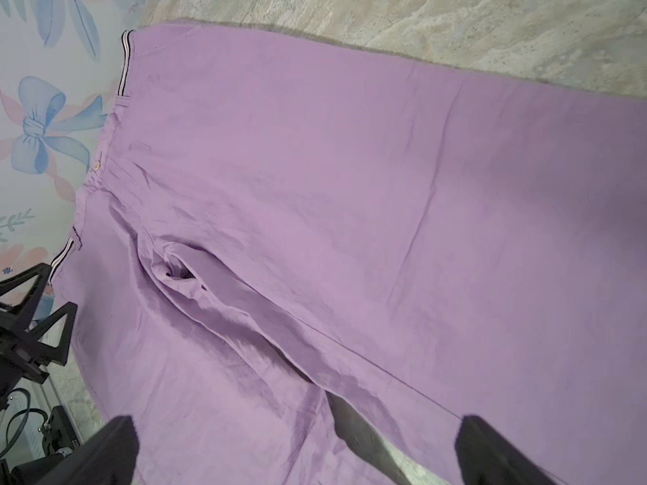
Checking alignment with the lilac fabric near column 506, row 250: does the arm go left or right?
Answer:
right
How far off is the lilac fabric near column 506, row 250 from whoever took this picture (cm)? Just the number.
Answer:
20
